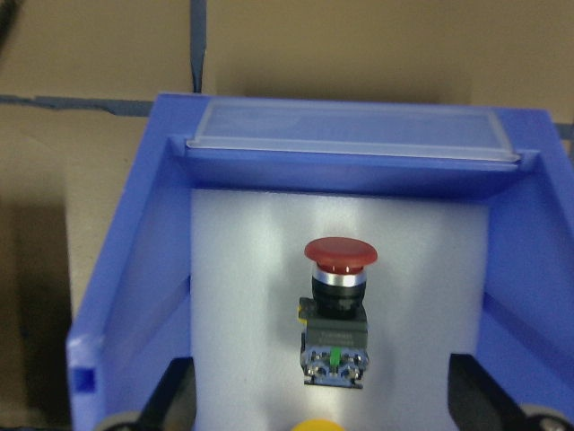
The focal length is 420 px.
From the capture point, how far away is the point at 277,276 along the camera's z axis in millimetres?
253

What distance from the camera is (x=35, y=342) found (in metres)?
0.299

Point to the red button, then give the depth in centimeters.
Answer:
(339, 306), 21.3 centimeters

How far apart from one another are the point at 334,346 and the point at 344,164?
92 millimetres

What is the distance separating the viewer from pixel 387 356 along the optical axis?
0.833 ft

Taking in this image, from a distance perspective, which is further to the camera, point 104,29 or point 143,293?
point 104,29

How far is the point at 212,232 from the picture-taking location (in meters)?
0.252

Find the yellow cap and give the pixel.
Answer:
(315, 424)

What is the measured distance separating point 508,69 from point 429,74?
53 mm

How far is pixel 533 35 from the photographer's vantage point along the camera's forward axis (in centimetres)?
27.9

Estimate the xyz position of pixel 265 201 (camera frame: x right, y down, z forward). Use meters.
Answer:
(-0.014, -0.008, 0.251)

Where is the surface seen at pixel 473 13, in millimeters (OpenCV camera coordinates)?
(124, -136, 279)

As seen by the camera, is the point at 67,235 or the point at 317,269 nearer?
the point at 317,269

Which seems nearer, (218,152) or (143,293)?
(143,293)

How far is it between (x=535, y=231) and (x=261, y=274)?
149mm

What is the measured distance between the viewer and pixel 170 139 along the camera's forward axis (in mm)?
206

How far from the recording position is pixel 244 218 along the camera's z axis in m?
0.252

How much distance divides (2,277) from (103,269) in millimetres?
186

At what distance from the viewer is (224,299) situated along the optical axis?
0.255 m
